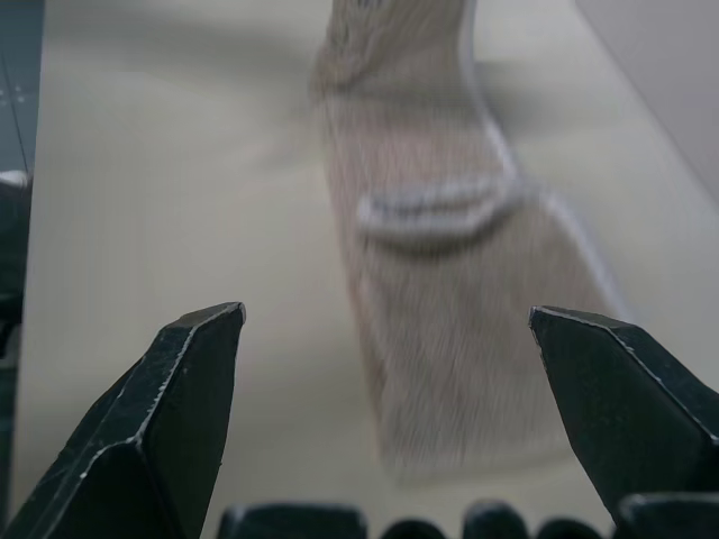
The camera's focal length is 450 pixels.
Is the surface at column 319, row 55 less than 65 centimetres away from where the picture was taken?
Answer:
yes
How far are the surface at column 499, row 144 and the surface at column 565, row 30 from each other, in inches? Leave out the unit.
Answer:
5.5
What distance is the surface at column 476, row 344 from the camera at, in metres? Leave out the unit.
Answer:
0.202
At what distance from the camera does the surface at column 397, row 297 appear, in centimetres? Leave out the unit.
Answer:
21.1
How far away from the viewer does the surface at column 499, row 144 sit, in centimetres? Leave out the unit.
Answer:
26.2
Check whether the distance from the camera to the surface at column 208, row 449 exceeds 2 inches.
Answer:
yes
